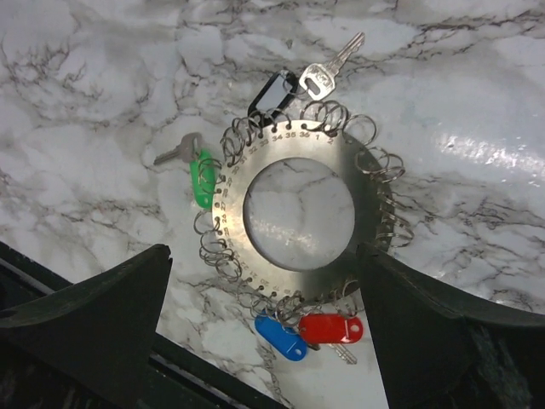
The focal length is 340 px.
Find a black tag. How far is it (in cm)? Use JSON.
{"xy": [277, 94], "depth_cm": 25.0}
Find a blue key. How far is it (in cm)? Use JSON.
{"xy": [283, 338], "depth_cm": 26.7}
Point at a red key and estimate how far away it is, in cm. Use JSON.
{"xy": [318, 328], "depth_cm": 25.4}
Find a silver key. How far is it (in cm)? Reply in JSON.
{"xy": [318, 76], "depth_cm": 23.9}
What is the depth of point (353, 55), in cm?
22.9
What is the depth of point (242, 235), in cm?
27.0
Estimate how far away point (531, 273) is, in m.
0.208
